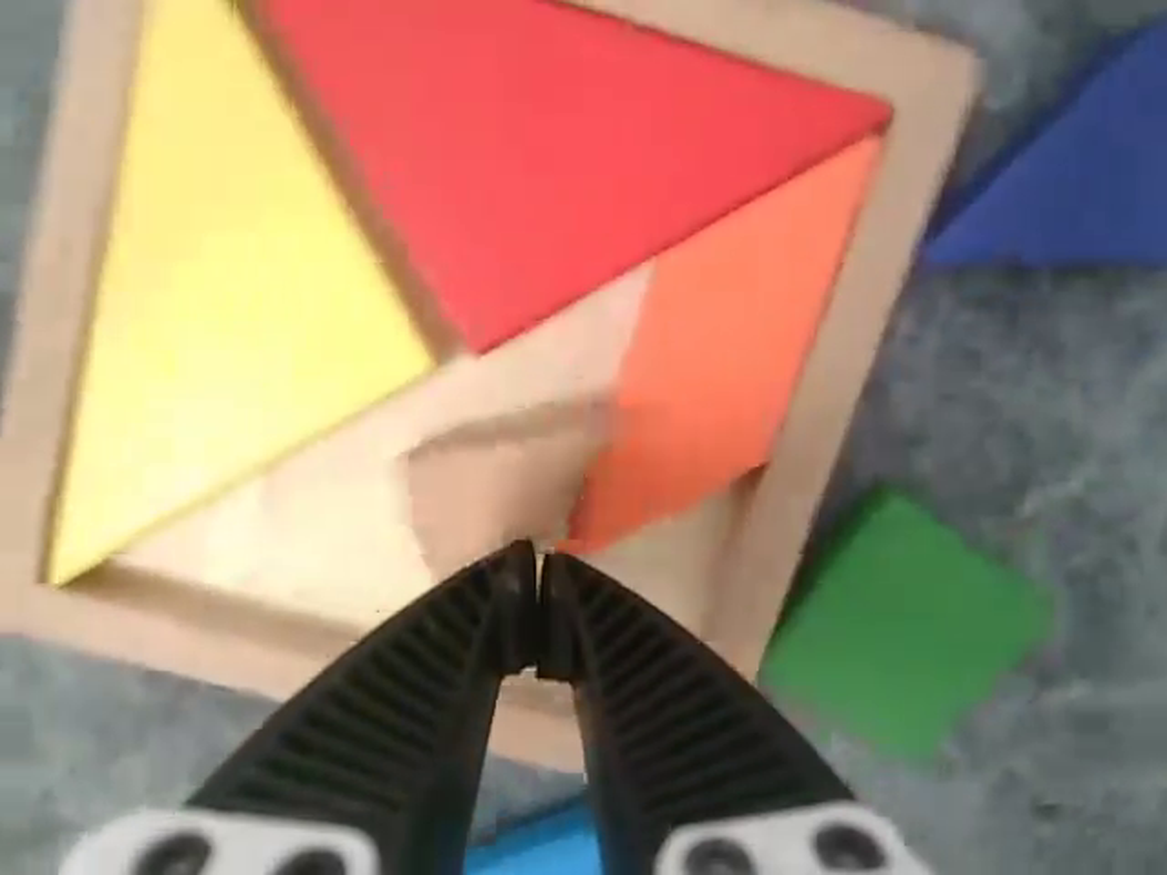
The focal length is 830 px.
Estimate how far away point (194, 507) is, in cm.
13.4
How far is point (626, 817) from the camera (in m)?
0.079
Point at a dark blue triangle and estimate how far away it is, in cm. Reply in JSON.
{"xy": [1074, 181], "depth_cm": 12.0}
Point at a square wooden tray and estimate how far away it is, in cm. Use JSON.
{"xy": [310, 522], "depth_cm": 13.7}
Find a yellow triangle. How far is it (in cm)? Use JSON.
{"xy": [219, 310], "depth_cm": 12.5}
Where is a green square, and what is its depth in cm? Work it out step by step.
Location: (903, 618)
Opposite edges: (801, 569), (988, 693)
Size in the image = √((988 − 801)² + (693 − 569)²) = 224 px
Real size ≈ 3.8 cm
Distance from the camera = focal length × real size ÷ size in the image = 830 × 3.8 ÷ 224 = 14.1 cm
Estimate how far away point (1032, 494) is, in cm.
13.9
